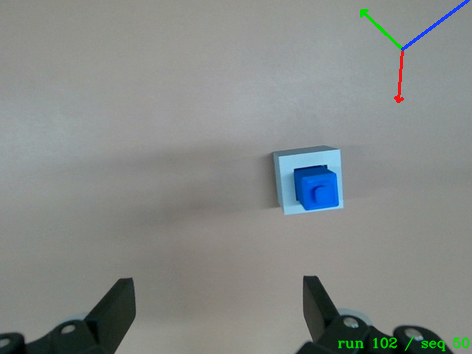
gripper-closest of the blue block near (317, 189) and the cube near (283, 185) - The blue block
